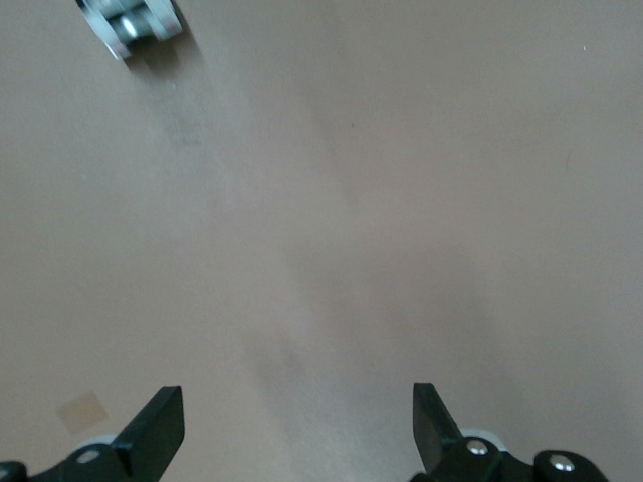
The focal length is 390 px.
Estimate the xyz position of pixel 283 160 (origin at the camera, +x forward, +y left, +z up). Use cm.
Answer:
(28.8, 3.0, 6.3)

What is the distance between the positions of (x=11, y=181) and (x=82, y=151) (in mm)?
52

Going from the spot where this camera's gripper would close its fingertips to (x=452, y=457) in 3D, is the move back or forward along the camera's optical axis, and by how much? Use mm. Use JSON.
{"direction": "back", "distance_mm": 64}

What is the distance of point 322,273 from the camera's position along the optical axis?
0.294 metres

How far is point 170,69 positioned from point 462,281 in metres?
0.270

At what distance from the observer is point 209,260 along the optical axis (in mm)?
285

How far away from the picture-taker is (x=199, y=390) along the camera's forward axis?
289mm

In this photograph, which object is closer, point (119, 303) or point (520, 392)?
point (119, 303)

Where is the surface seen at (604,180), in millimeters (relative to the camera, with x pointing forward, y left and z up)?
(314, -228, 53)

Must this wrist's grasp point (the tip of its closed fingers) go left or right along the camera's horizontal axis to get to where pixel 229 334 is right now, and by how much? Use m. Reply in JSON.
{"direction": "left", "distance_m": 0.060}

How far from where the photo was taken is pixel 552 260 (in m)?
0.313

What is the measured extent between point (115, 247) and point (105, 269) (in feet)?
0.056

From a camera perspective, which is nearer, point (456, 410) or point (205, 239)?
point (205, 239)

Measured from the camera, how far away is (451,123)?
29.9 centimetres

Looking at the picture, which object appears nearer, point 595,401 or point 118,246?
point 118,246

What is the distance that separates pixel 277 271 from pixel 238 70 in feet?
0.490

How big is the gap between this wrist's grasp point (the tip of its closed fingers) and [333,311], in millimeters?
134

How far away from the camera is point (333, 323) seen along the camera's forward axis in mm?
297

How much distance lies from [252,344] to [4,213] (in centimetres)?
19.7

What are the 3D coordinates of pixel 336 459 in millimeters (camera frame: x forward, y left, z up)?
(302, -9, -167)

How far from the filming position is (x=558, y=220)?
31.2 cm

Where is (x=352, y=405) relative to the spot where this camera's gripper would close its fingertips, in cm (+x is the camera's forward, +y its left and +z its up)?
(13.7, -3.2, -6.2)

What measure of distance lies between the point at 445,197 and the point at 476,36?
12.6 centimetres

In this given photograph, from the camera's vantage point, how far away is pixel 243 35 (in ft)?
0.921

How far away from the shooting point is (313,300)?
29.4 centimetres
